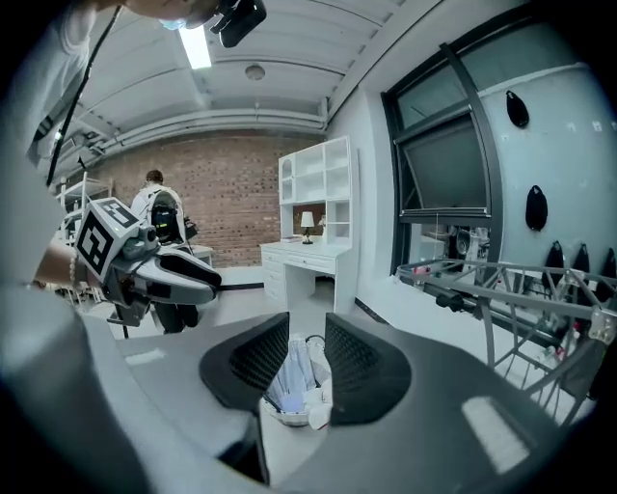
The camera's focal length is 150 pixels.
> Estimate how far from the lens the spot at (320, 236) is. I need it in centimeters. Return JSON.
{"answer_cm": 188.1}
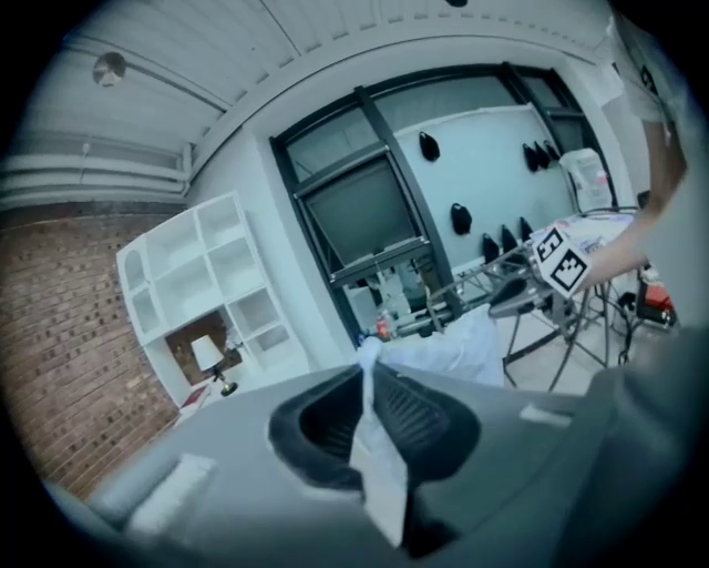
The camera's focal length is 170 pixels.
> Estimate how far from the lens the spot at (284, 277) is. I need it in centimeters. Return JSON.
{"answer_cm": 112.1}
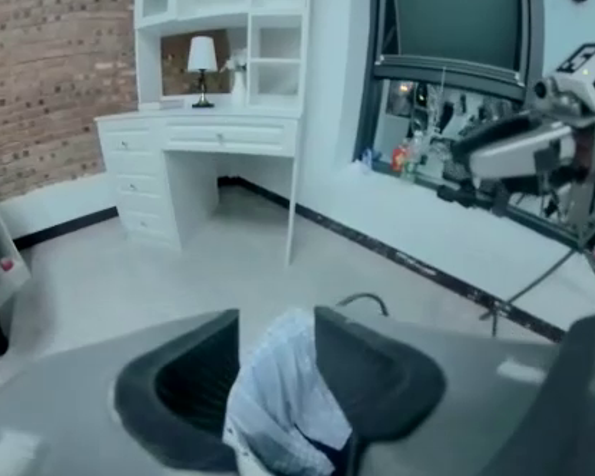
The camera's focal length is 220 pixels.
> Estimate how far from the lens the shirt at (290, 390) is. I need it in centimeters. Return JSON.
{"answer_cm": 42.9}
